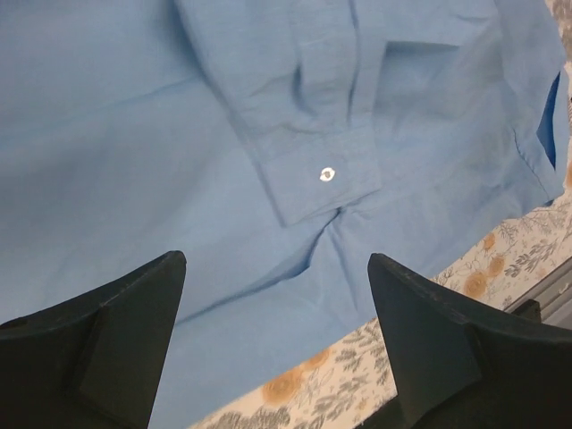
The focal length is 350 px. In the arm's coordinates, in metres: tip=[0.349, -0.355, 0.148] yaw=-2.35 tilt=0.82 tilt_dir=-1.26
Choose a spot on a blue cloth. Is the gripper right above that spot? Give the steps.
Blue cloth: at (165, 125)
Spot straight below the gripper: (203, 216)
Error right in the picture: about -0.024 m
Error up in the picture: about 0.065 m
Picture right, in the arm's axes = (cos(yaw), sin(yaw)) = (cos(-2.35), sin(-2.35)) = (-0.703, -0.711)
Picture up, in the arm's axes = (-sin(yaw), cos(yaw)) = (0.711, -0.703)
Move = error right * picture right + error up * picture up = -0.024 * (-0.703, -0.711) + 0.065 * (0.711, -0.703) = (0.063, -0.029) m
New position = tip + move = (0.349, -0.355) + (0.063, -0.029) = (0.412, -0.384) m
Distance to move = sqrt(0.063^2 + (-0.029)^2) = 0.069 m
Lined up (within 0.02 m)? 0.069 >= 0.02, so no
